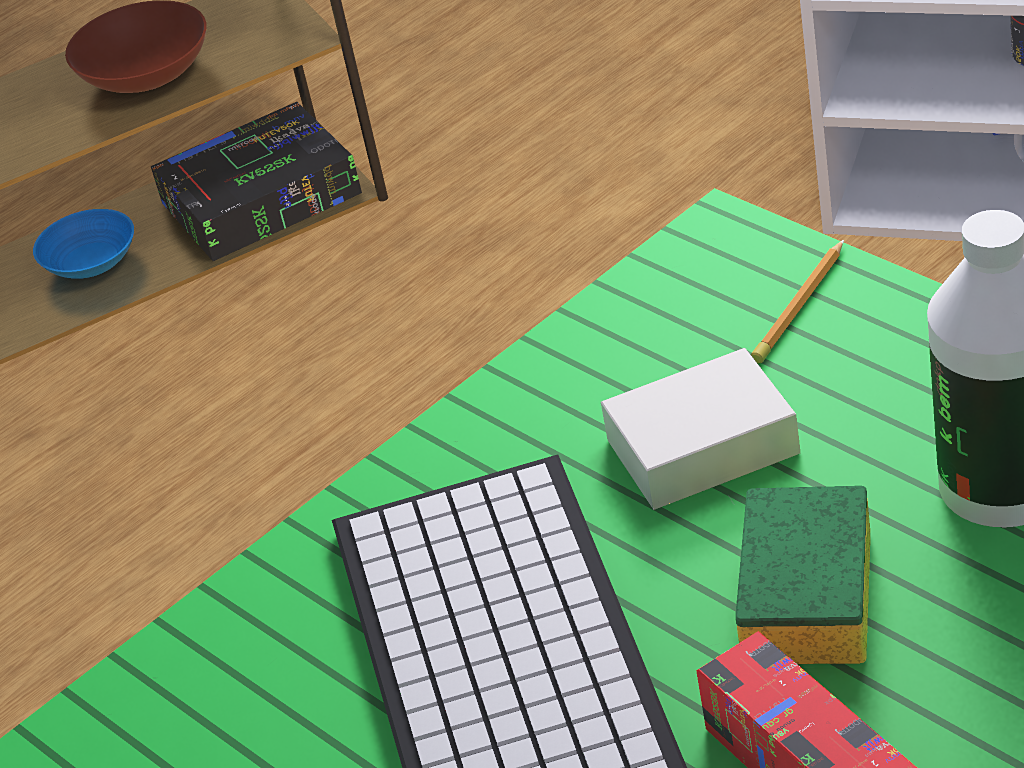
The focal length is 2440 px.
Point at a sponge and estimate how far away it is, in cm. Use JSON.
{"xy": [806, 572], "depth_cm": 121.5}
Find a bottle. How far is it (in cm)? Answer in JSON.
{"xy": [981, 373], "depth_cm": 120.0}
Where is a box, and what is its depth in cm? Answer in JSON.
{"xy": [700, 428], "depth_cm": 131.6}
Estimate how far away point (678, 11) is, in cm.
325.2
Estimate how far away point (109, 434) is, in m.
2.762
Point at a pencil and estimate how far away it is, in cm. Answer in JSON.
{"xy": [796, 304], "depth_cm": 141.9}
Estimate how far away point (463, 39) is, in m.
3.286
